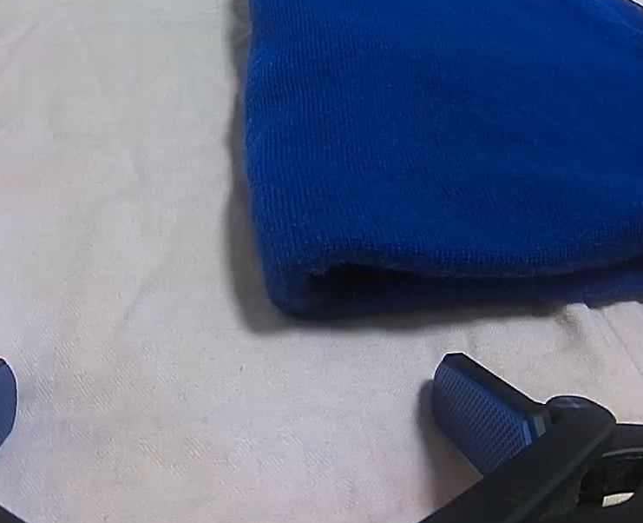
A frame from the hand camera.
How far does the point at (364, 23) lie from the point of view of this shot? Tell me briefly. The distance from the camera to the point at (364, 23) is 8.9 inches.
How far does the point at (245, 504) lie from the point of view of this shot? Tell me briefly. The distance from the camera to the point at (245, 504) is 5.0 inches.
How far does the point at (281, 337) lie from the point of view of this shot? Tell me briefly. The distance from the camera to the point at (281, 337) is 6.3 inches.
